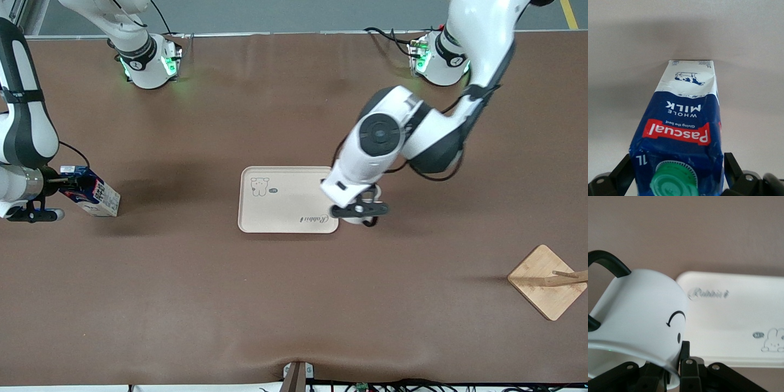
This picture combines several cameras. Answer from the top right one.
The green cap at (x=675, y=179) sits 104 millimetres from the camera.
